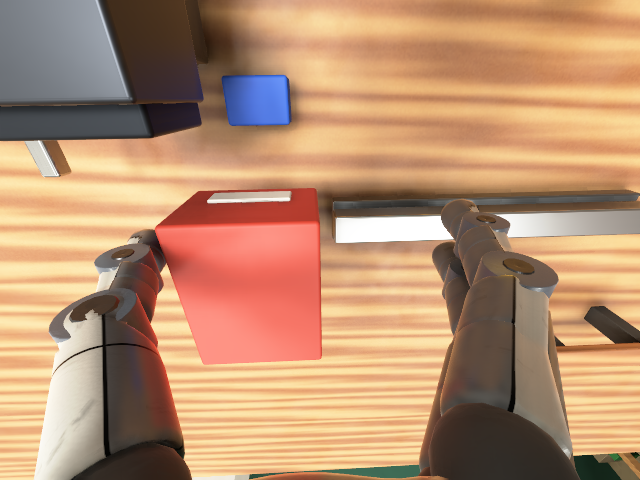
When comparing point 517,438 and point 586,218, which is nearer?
point 517,438

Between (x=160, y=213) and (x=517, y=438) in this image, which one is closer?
(x=517, y=438)

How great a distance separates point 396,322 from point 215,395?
260 millimetres

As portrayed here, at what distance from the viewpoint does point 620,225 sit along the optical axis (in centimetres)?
20.9

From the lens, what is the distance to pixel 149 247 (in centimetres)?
10.5

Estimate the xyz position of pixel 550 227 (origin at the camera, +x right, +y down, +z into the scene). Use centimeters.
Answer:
(18.6, -1.0, 20.7)

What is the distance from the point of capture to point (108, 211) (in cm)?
21.7

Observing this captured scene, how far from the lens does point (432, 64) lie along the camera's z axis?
17.6cm

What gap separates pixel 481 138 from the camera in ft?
0.659

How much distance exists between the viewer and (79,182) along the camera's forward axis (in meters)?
0.204

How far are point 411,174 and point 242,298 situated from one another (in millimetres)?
165

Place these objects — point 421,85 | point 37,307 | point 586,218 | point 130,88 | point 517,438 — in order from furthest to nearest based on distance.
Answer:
point 37,307 → point 586,218 → point 421,85 → point 130,88 → point 517,438

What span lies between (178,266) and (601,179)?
33.0cm

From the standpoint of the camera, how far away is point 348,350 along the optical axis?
1.028 ft

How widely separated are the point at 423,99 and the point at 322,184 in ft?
0.314

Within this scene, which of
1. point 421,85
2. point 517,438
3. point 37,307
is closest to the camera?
point 517,438

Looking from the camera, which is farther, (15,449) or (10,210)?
(15,449)

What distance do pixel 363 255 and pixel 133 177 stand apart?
0.674 ft

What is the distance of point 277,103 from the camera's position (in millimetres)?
163

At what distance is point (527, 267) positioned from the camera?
2.73 inches

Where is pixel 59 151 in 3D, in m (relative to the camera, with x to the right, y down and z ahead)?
(-0.141, -0.048, 0.139)

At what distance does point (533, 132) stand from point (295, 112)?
0.185 metres

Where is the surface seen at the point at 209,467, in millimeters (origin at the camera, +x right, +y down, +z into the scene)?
(-190, 392, 443)
